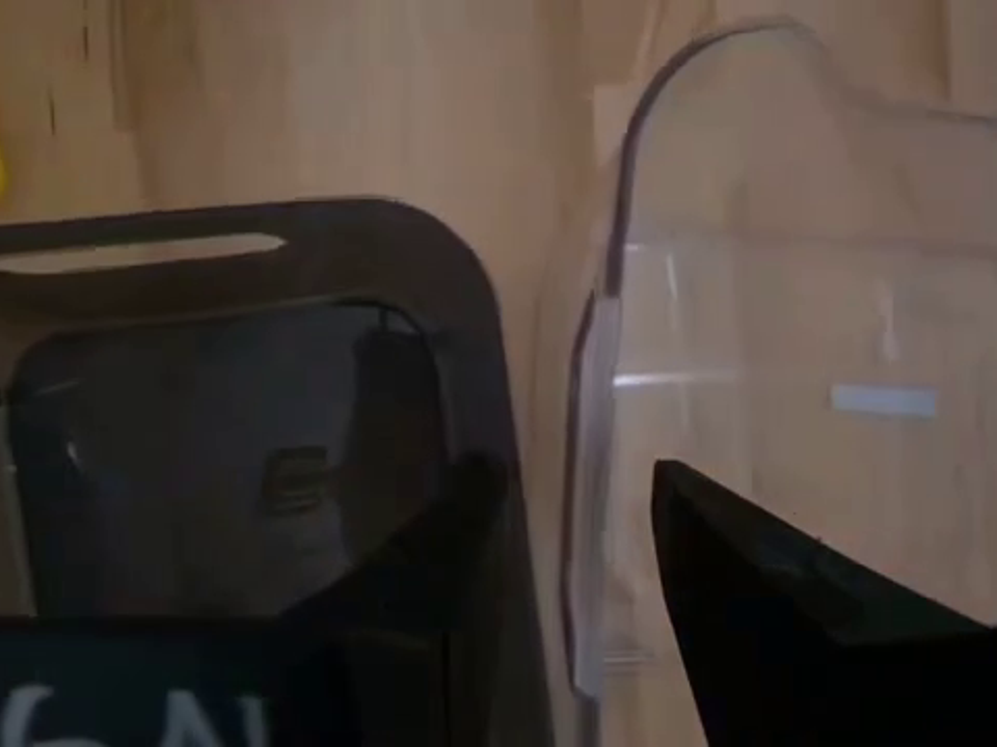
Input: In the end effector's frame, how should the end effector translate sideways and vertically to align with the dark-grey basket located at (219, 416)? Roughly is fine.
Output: It's 105 mm left and 24 mm down in the gripper's frame.
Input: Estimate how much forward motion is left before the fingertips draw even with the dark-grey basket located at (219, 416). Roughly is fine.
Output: 89 mm.
